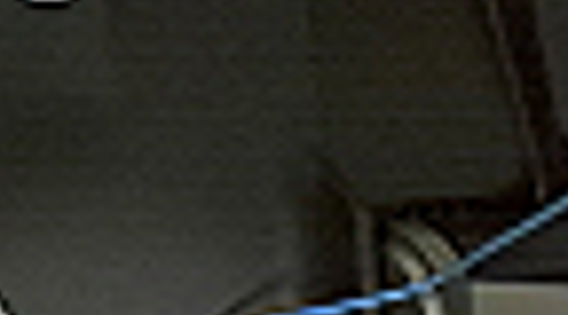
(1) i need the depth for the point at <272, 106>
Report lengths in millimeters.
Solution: Estimated at 464 mm.
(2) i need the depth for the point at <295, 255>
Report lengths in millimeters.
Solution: Estimated at 444 mm.
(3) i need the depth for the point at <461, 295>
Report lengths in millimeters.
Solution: Estimated at 378 mm.
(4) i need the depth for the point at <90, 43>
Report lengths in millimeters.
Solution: Estimated at 440 mm.
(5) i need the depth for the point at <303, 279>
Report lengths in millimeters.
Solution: Estimated at 441 mm.
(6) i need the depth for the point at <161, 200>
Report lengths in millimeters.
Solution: Estimated at 435 mm.
